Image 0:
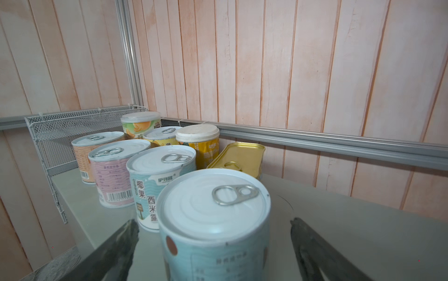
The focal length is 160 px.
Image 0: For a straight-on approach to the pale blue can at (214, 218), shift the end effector 0.001 m right and 0.010 m up.
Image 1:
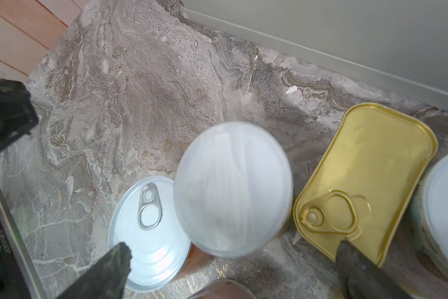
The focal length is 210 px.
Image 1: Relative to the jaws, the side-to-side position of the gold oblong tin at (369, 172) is 0.093 m right.
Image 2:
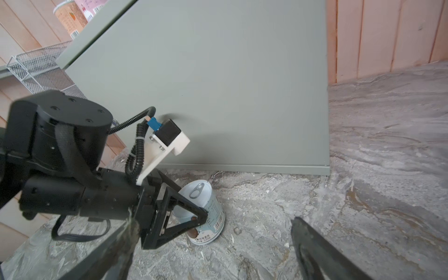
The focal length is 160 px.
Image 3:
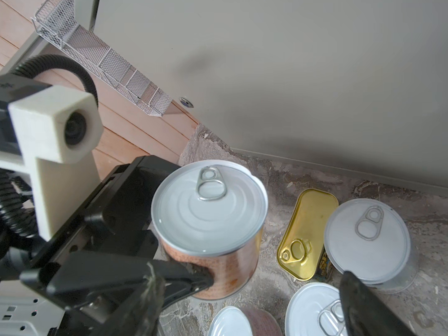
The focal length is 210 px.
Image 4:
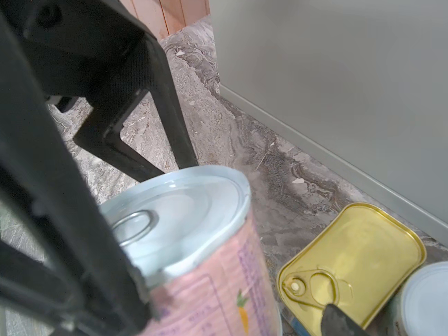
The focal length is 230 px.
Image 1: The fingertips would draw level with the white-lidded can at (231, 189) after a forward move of 0.036 m.
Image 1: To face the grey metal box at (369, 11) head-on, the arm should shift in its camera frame up.
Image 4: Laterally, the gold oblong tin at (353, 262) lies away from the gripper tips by 0.105 m right.
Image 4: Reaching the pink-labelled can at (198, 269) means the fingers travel 0.001 m left, 0.046 m up and 0.020 m back.
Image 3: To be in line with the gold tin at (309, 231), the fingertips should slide 0.075 m right.
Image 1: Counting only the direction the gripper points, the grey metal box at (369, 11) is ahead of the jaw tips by 0.106 m.
